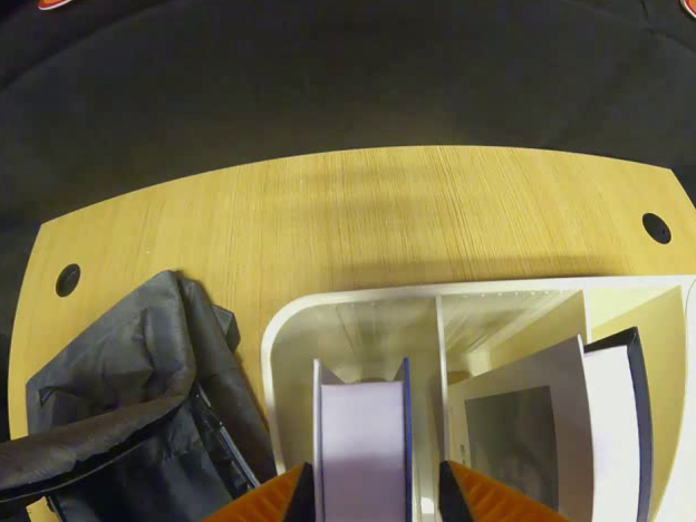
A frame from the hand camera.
Between the surface at column 670, row 283 and the surface at column 200, row 132, the lens is nearest to the surface at column 670, row 283.
Checking the surface at column 601, row 248 against the surface at column 496, row 145, the one with less depth is the surface at column 601, row 248.
The estimated depth of the surface at column 576, row 385 from the camera is 9.8 cm.
The surface at column 288, row 264 appears at a camera distance of 39.1 cm.
The camera depth at the surface at column 183, row 258 is 41.5 cm.
